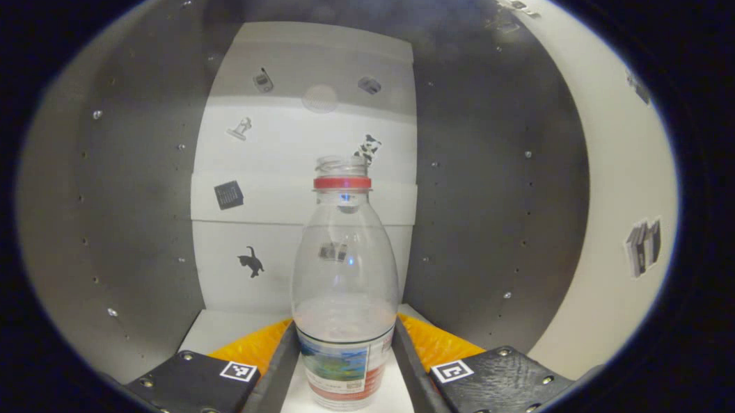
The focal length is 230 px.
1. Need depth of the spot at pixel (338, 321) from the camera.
~9.5 cm
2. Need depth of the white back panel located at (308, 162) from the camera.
~32.4 cm
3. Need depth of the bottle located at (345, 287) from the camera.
~9.8 cm
